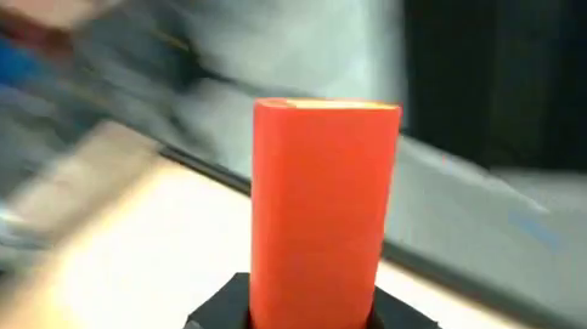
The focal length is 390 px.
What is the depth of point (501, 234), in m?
1.392
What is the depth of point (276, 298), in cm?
7.6
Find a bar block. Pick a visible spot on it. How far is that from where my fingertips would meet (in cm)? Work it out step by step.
Where the fingertips would meet: at (307, 286), depth ≈ 10.9 cm
Bar block: at (325, 256), depth ≈ 7.4 cm
Ahead = object depth - fingertip depth = 7.4 - 10.9 = -3.5 cm
Right of the fingertips ≈ 0.0 cm
Down from the fingertips ≈ -1.2 cm
Distance = √(ahead² + right² + down²) = √((-3.5)² + 0.0² + (-1.2)²) = 3.7 cm
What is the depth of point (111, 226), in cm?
71.7
